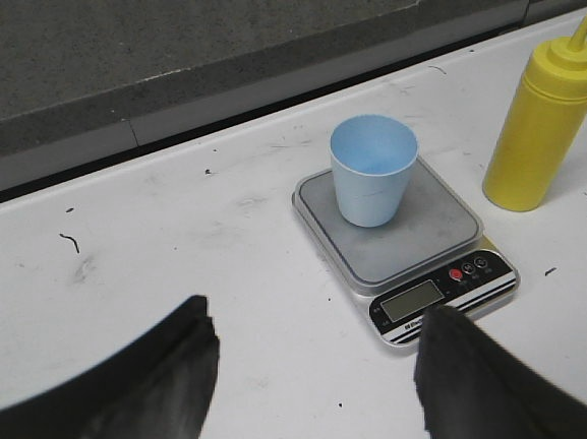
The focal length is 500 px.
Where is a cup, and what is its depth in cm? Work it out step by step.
Position in the image: (373, 147)
Edges: (374, 115), (374, 226)
Size in pixels = 226 − 115 = 111 px
Actual size ≈ 9.9 cm
Depth = focal length × actual size ÷ size in pixels = 500 × 9.9 ÷ 111 = 44.6 cm
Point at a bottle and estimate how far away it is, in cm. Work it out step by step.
Position in the image: (564, 73)
Edges: (520, 80), (586, 112)
Size in pixels = √((586 − 520)² + (112 − 80)²) = 73 px
Actual size ≈ 6.2 cm
Depth = focal length × actual size ÷ size in pixels = 500 × 6.2 ÷ 73 = 42.5 cm
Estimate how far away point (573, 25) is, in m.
0.762
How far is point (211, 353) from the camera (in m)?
0.111
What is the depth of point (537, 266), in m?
0.483
